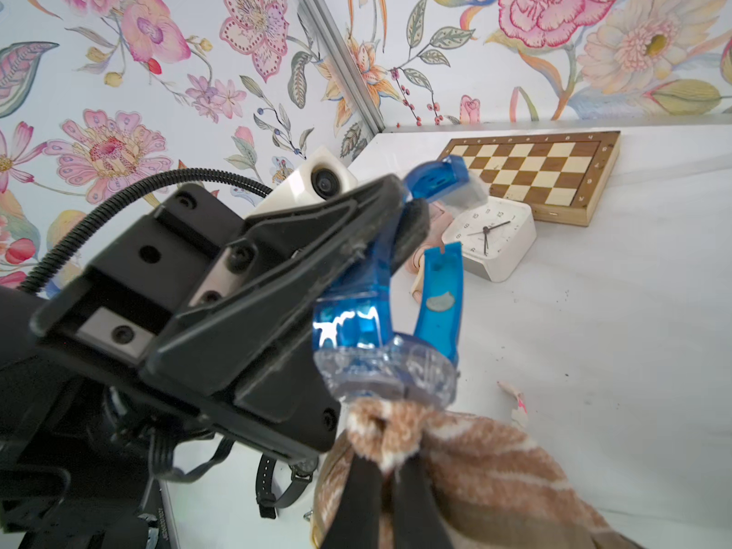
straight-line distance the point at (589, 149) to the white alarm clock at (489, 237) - 0.16 m
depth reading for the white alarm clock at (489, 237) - 0.35 m
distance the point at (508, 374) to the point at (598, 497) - 0.10 m
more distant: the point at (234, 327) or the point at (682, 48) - The point at (682, 48)
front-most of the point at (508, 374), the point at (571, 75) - The point at (508, 374)
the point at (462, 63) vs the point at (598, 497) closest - The point at (598, 497)
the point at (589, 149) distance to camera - 0.35 m
